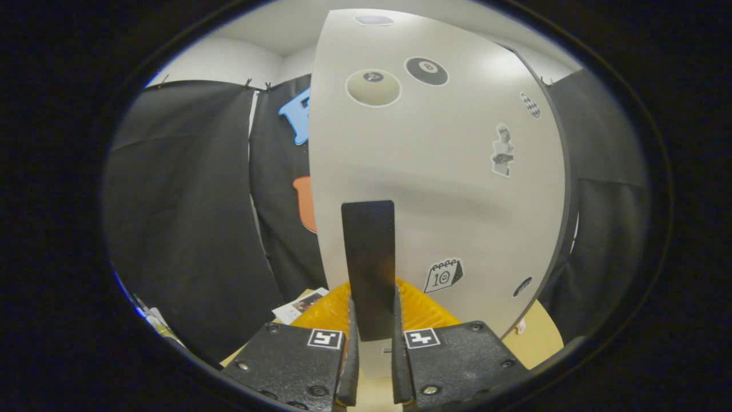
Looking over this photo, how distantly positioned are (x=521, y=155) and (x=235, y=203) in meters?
1.059

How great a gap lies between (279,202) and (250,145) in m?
0.458

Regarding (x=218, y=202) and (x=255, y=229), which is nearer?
(x=218, y=202)

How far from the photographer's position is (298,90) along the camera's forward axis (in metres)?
0.801

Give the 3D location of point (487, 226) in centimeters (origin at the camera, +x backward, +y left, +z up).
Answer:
(-18.6, -13.2, -1.8)

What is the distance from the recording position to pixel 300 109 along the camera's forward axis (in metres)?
0.812

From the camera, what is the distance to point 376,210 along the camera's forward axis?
114mm

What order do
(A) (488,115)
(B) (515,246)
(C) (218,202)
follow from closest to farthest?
(A) (488,115)
(B) (515,246)
(C) (218,202)

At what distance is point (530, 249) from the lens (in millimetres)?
195

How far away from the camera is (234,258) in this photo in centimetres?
72.8

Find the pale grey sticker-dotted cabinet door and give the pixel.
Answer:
(446, 171)

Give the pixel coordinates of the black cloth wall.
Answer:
(189,229)

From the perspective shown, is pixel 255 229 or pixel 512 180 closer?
pixel 512 180

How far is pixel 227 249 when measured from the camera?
0.705 m

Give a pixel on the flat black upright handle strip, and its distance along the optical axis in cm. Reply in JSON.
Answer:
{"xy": [369, 263], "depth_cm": 11.5}

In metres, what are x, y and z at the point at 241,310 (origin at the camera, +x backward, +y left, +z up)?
(-0.680, 0.702, -0.594)

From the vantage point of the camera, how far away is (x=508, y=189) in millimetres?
179

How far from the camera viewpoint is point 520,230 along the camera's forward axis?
0.624 ft

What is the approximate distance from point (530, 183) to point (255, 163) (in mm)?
1122

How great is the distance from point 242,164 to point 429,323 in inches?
42.53
